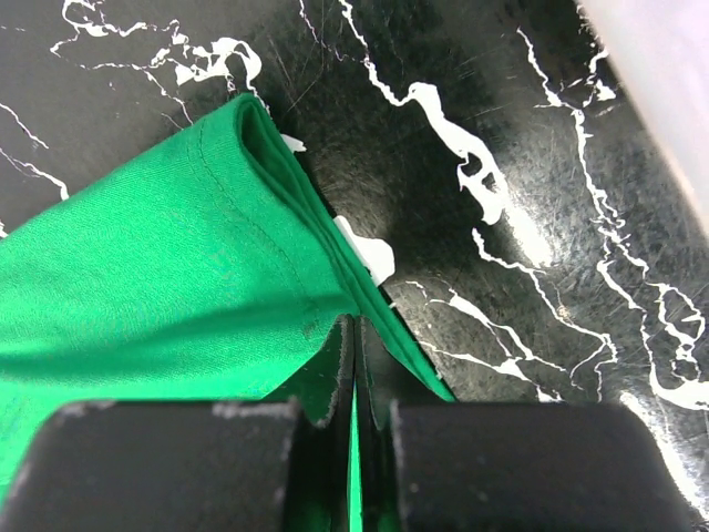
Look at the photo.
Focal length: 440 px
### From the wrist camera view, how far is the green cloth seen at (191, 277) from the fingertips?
About 69mm straight-line.

